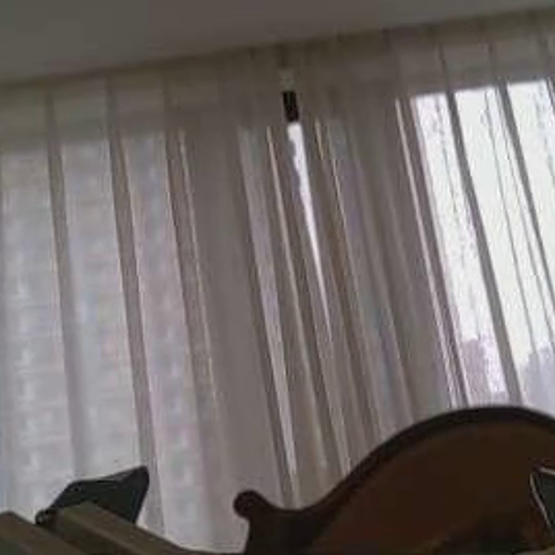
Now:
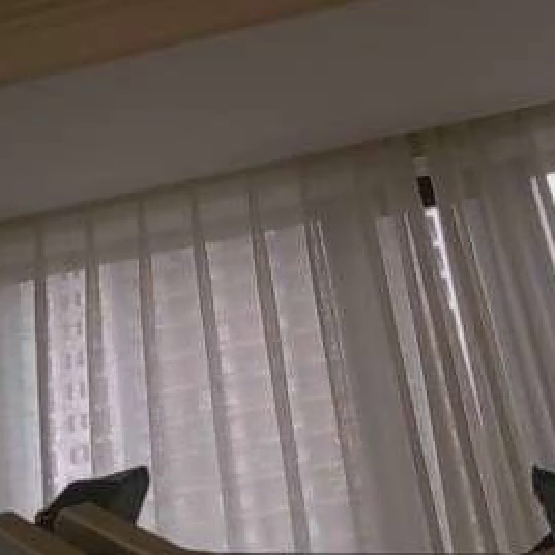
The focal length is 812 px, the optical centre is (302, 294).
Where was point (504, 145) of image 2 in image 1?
[371, 67]
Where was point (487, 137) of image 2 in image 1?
[355, 57]
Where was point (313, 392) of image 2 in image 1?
[166, 305]
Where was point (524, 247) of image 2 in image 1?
[384, 170]
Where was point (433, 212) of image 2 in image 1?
[297, 129]
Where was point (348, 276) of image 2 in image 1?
[208, 189]
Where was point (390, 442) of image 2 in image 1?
[241, 357]
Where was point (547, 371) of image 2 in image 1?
[397, 293]
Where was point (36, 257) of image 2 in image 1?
out of view
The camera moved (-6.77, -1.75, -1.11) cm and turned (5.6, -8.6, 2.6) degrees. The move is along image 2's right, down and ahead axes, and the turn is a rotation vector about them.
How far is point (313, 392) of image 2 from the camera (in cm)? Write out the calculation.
Same point in image 1: (166, 305)
Lens distortion: small
With the camera's turn undone = (166, 305) rotated by (-5.6, 8.6, -2.6) degrees = (291, 388)
Parallax in x = 291 - 313 = -22 px
Pixels from centre = 291 - 302 = -11 px
Depth = (focal length × move right - pixels from centre × move ahead) / parallax = (812 × (-6.77) - (-11) × (-1.11)) / (-22) = (-5497.24 - 12.21) / (-22) = -5509.45 / (-22) = 250.4 cm
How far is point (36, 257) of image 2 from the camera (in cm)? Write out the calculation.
Same point in image 1: out of view, so can't triangulate
Depth ≈ 276.7 cm
